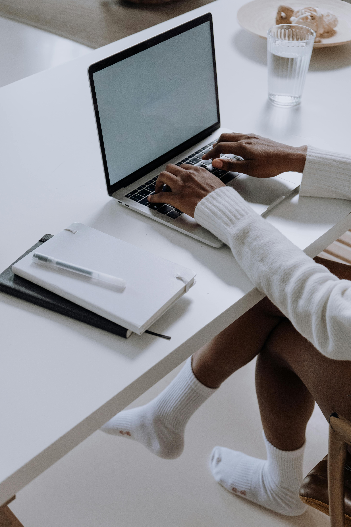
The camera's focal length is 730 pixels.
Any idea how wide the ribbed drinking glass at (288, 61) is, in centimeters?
7cm

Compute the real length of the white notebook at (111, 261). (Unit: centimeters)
20cm

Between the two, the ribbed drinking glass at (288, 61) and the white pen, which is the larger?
the ribbed drinking glass

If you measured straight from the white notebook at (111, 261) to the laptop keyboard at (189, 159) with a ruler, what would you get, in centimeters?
29cm

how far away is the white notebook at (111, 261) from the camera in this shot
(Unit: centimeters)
95cm

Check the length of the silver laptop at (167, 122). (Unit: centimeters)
33cm

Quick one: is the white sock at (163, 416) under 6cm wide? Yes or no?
no

